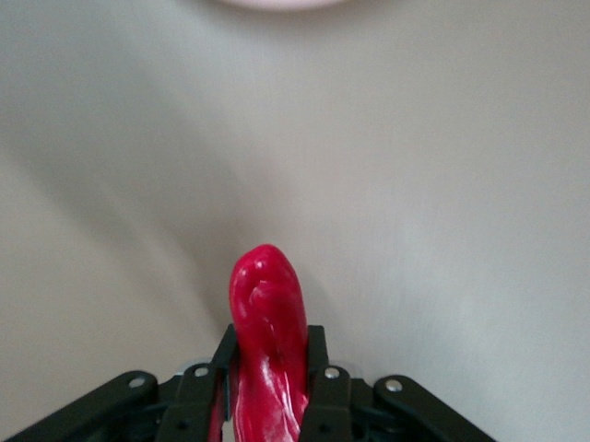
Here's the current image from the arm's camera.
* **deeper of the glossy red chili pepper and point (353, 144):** Point (353, 144).
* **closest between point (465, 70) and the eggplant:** Not visible.
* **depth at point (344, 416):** 0.090m.
